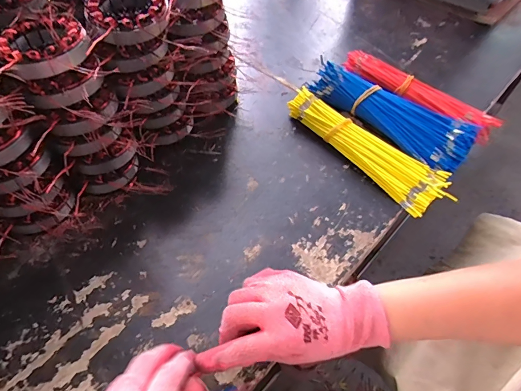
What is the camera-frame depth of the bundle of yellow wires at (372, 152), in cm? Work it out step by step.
Edges: (287, 102), (455, 201)
Real span across the line of sight: about 27.0 cm
Span in pixels = sqrt((455 - 287)^2 + (201 - 102)^2) = 195 px
Focal length: about 370 px
Depth = focal length * real span / span in pixels = 370 * 27.0 / 195 = 51.2 cm
